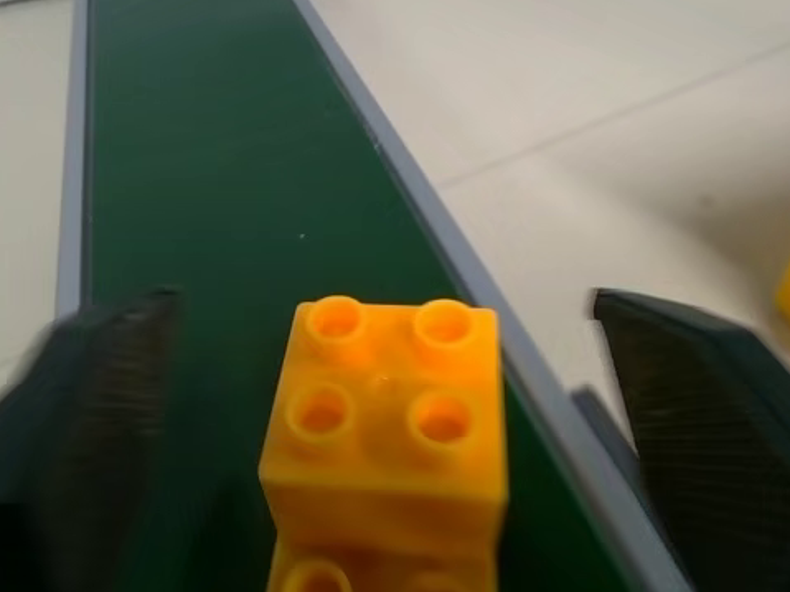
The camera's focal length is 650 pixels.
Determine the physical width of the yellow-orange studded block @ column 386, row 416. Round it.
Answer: Around 3 centimetres, I'd say.
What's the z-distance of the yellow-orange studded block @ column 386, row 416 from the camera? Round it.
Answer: That's 9 centimetres.
